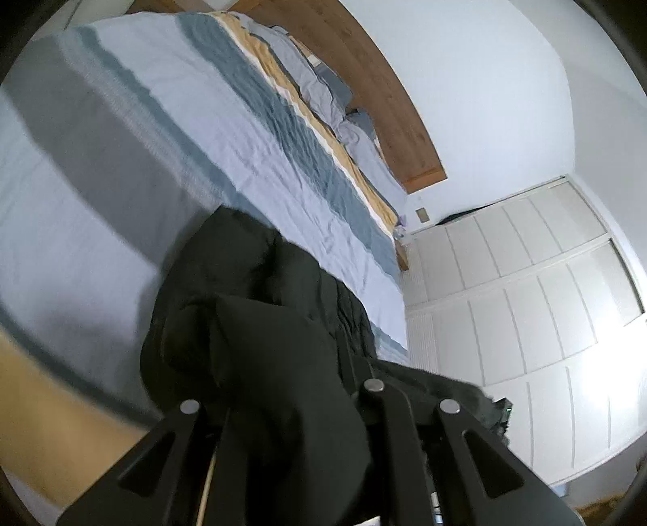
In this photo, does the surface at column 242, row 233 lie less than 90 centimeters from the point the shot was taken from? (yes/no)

Yes.

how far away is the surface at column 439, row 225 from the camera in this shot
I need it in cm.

The camera is separated from the surface at column 439, row 225 by 204.0 centimeters.

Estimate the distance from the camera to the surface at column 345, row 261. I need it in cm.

Relative to the camera, the surface at column 345, row 261 sits at a depth of 79.6 centimeters.

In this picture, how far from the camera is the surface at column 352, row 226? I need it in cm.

The surface at column 352, row 226 sits 95.0 centimeters from the camera.

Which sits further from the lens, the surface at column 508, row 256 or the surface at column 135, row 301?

Checking the surface at column 135, row 301 against the surface at column 508, row 256, the farther from the camera turns out to be the surface at column 508, row 256.

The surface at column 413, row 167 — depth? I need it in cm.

The photo places the surface at column 413, row 167 at a depth of 160.4 centimeters.

